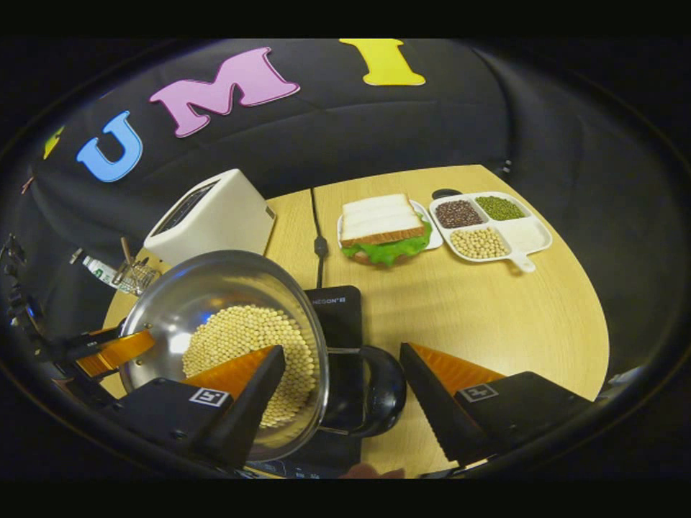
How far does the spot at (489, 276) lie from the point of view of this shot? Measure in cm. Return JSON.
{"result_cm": 20.3}

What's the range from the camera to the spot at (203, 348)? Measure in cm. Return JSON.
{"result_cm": 17.3}

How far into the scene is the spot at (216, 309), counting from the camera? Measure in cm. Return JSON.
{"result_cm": 20.5}

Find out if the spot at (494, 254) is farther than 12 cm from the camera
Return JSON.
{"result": true}

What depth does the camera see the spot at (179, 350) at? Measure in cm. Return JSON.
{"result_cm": 17.3}

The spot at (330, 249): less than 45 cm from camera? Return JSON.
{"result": true}

